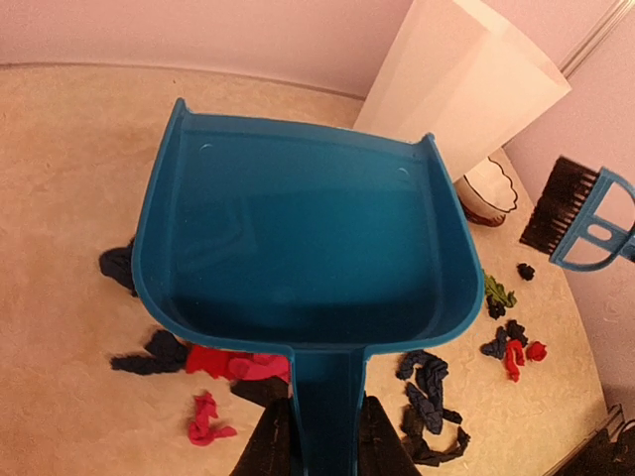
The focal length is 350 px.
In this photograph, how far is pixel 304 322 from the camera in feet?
0.374

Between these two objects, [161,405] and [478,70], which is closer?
[161,405]

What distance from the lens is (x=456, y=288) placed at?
0.123 m

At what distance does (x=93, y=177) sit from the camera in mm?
352

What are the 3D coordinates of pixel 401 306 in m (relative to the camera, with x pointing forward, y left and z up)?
(0.124, -0.030, -0.025)

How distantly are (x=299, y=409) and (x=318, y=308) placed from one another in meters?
0.040

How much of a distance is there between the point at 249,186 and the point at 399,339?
0.262 ft

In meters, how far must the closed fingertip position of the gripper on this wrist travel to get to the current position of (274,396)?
0.238

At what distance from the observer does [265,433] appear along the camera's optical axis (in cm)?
7.3

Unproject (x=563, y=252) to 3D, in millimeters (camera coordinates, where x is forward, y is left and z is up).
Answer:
(233, -195, -11)

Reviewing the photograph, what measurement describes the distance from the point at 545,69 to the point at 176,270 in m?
0.498

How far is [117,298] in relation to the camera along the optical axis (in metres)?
0.301

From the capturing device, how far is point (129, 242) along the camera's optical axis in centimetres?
33.4

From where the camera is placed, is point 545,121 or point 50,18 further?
point 545,121

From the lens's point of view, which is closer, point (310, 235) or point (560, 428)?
point (310, 235)

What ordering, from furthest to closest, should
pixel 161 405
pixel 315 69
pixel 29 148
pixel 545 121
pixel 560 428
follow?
pixel 545 121, pixel 315 69, pixel 560 428, pixel 29 148, pixel 161 405

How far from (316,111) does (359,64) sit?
0.435 feet

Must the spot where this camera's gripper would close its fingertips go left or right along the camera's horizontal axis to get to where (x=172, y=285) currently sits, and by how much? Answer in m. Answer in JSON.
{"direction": "left", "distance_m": 0.050}

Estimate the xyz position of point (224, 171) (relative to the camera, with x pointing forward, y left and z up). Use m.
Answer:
(0.134, 0.037, 0.027)

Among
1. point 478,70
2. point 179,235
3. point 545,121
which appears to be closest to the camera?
point 179,235

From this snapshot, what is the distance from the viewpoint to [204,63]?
0.523 metres

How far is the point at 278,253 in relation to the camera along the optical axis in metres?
0.124

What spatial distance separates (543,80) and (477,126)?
0.095 meters

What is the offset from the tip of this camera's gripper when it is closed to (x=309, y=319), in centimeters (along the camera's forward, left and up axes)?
(2.0, 0.4, 2.4)

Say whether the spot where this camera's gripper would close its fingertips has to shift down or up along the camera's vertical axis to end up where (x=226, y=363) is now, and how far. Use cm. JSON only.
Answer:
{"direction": "down", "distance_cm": 6.5}

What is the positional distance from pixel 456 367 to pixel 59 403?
1.465 ft

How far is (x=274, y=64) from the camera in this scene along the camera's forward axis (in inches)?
21.83
